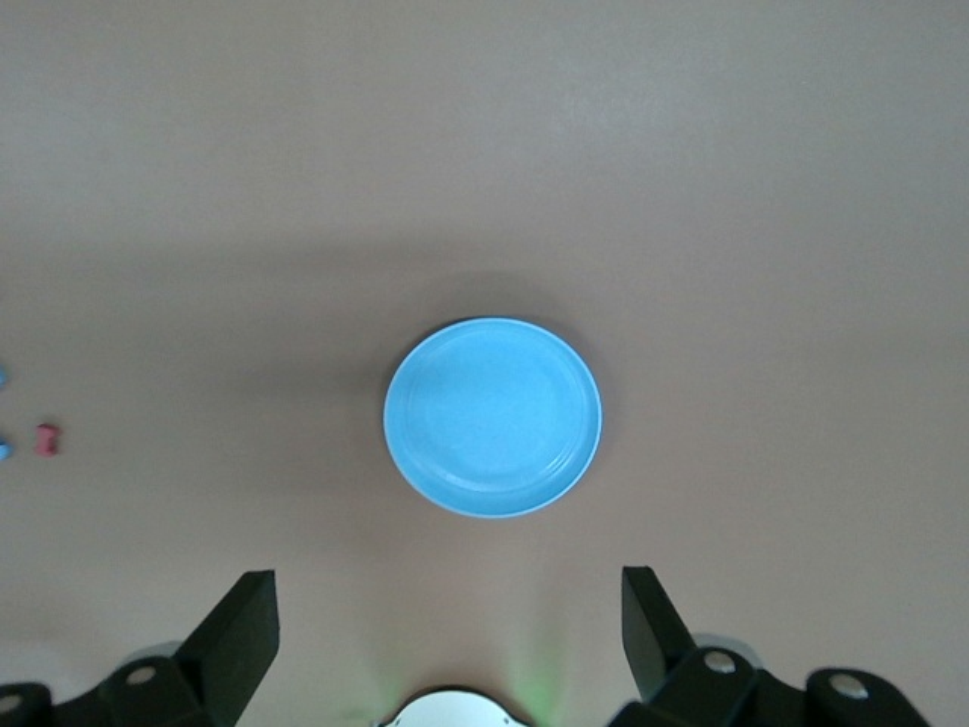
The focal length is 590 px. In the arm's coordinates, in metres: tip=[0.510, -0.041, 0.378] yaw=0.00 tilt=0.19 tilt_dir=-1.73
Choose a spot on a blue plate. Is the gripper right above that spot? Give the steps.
Blue plate: pixel (492, 408)
Going straight down, the gripper lands at: (484, 305)
Offset right in the picture: about 0.007 m
Offset up in the picture: about -0.096 m
Picture right, in the arm's axes = (cos(yaw), sin(yaw)) = (cos(0.00), sin(0.00)) = (1.000, 0.000)
Picture up, in the arm's axes = (-sin(yaw), cos(yaw)) = (0.000, 1.000)
Move = offset right * picture right + offset up * picture up = 0.007 * (1.000, 0.000) + (-0.096) * (0.000, 1.000) = (0.007, -0.096) m
Target = tip + move = (0.510, -0.041) + (0.007, -0.096) = (0.517, -0.137) m
Length of the move = sqrt(0.007^2 + (-0.096)^2) = 0.096 m
Lined up (within 0.02 m)? 0.096 >= 0.02, so no
